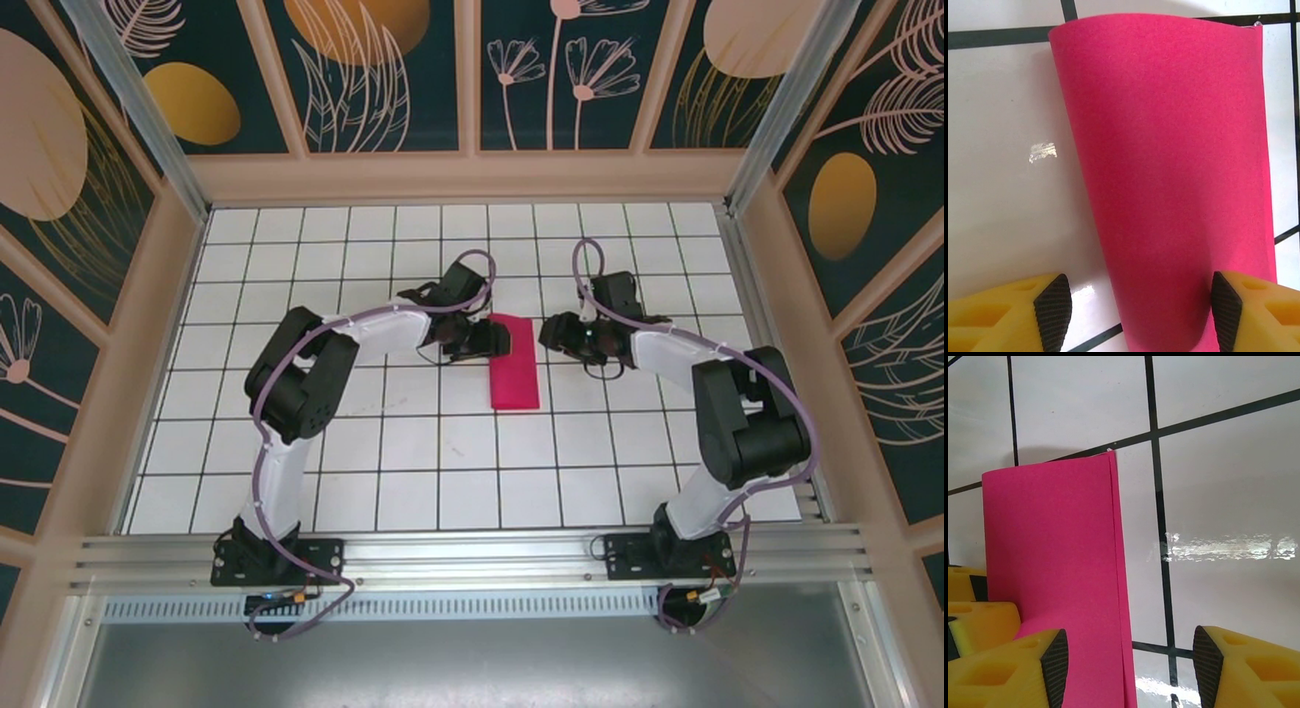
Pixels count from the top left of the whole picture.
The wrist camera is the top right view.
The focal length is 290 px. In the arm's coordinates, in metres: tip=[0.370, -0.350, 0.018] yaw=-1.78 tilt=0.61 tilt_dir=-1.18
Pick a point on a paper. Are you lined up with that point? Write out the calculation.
Paper: at (1172, 176)
Where the gripper would land, going straight down: (1138, 283)
Gap right in the image ≈ 0.005 m
Gap up in the image ≈ 0.036 m
Image right, in the arm's axes = (cos(yaw), sin(yaw)) = (cos(-1.78), sin(-1.78)) = (-0.208, -0.978)
Image up, in the arm's axes = (-sin(yaw), cos(yaw)) = (0.978, -0.208)
Move = gap right × image right + gap up × image up = 0.005 × (-0.208, -0.978) + 0.036 × (0.978, -0.208) = (0.034, -0.012) m
New position = tip + move = (0.370, -0.350) + (0.034, -0.012) = (0.404, -0.362) m
Length of the move = √(0.034² + (-0.012)²) = 0.036 m
Lined up (within 0.02 m)? 0.036 ≥ 0.02, so no
